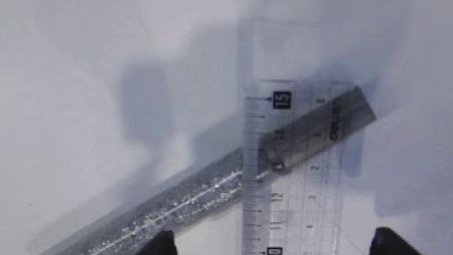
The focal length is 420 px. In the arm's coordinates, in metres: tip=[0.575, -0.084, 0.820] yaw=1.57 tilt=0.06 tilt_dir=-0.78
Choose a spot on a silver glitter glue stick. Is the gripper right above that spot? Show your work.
Silver glitter glue stick: at (163, 216)
Going straight down, the gripper lands at: (273, 198)
Offset right in the picture ≈ -0.037 m
Offset up in the picture ≈ -0.005 m
Picture right, in the arm's axes = (cos(yaw), sin(yaw)) = (cos(1.57), sin(1.57)) = (0.001, 1.000)
Picture up, in the arm's axes = (-sin(yaw), cos(yaw)) = (-1.000, 0.001)
Move = offset right * picture right + offset up * picture up = -0.037 * (0.001, 1.000) + (-0.005) * (-1.000, 0.001) = (0.005, -0.037) m
Target = tip + move = (0.575, -0.084) + (0.005, -0.037) = (0.580, -0.121) m
Distance to move = sqrt(0.005^2 + (-0.037)^2) = 0.037 m
Lined up (within 0.02 m)? 0.037 >= 0.02, so no
